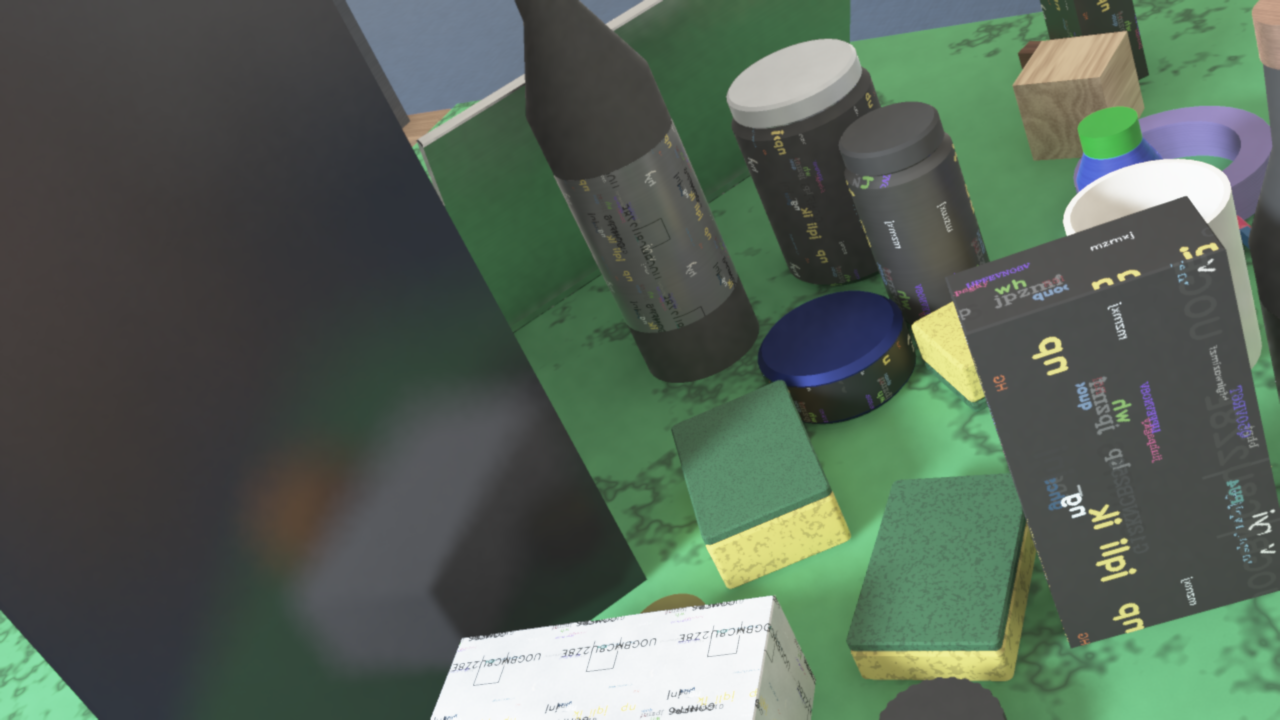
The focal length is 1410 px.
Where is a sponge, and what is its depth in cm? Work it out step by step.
Pixel: (757, 485)
Edges: (694, 511), (817, 458)
Span in pixels = sqrt((817 - 694)^2 + (511 - 458)^2) = 134 px
Physical span ≈ 6.7 cm
Depth = focal length * physical span / span in pixels = 1410 * 6.7 / 134 = 70.5 cm
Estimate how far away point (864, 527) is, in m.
0.70
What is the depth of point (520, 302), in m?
0.99
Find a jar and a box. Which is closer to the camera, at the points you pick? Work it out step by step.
Jar: pixel (912, 204), depth ≈ 76.0 cm
Box: pixel (1128, 419), depth ≈ 52.6 cm
Depths: 52.6 < 76.0
Closer: box
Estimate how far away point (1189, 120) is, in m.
0.84
